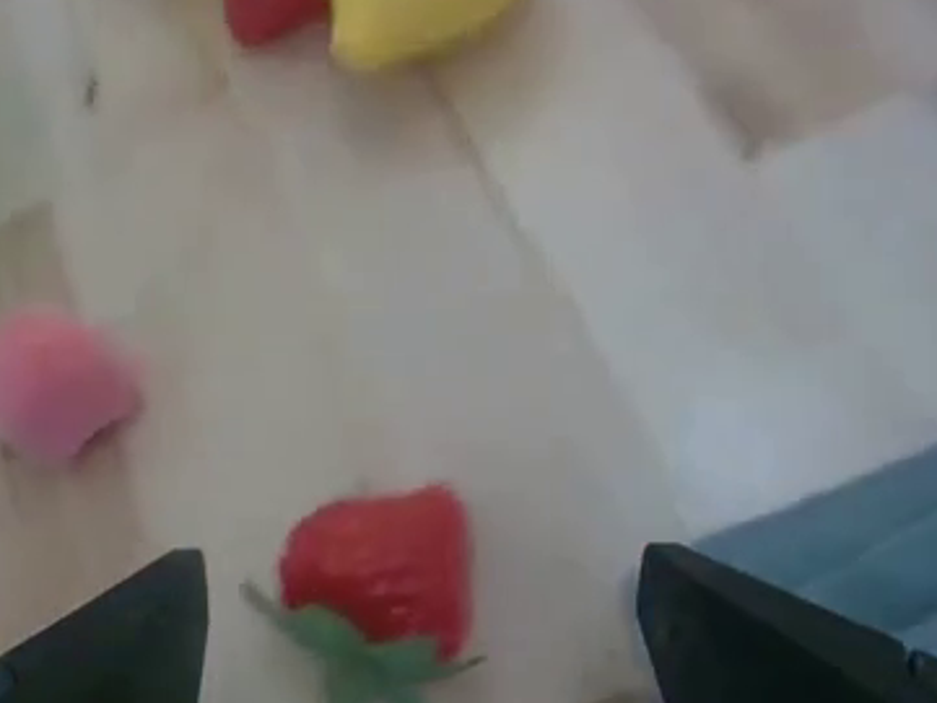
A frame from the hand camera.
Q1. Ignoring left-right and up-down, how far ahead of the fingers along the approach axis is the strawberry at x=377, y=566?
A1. 1.7 cm

